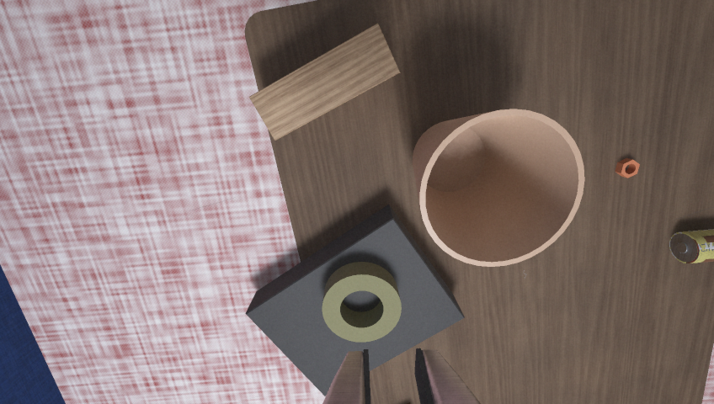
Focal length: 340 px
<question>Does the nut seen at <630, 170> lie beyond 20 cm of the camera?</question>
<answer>yes</answer>
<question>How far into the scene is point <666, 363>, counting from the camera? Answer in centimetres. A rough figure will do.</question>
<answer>33 cm</answer>
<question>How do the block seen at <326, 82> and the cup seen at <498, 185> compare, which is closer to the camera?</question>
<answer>the block</answer>
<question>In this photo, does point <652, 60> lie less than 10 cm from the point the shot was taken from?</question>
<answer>no</answer>
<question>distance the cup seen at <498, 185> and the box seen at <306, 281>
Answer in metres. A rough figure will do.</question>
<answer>0.16 m</answer>
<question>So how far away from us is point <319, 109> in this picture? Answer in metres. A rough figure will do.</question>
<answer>0.21 m</answer>
